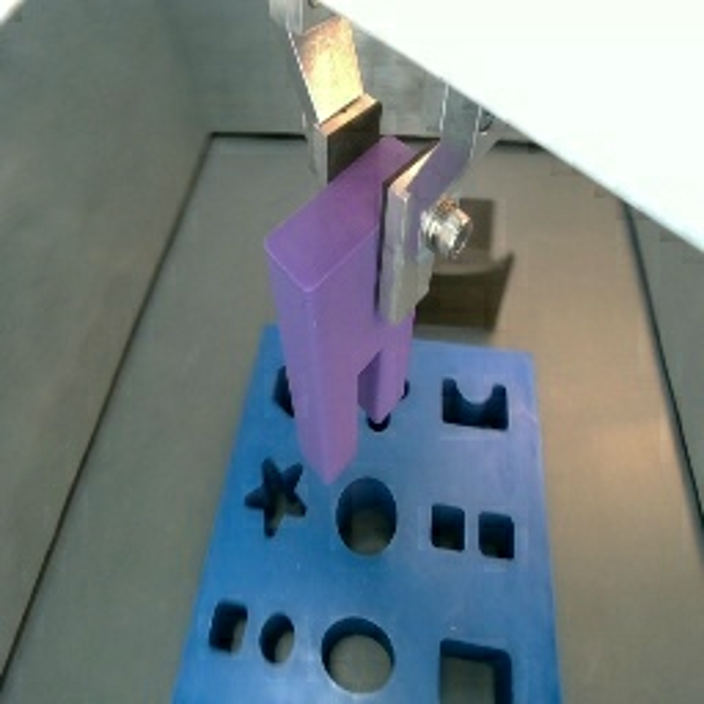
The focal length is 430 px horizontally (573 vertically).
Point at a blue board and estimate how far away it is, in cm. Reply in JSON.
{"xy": [452, 570], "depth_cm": 28.0}
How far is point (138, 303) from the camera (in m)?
0.459
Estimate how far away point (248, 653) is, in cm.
26.6
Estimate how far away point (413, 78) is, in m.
0.544
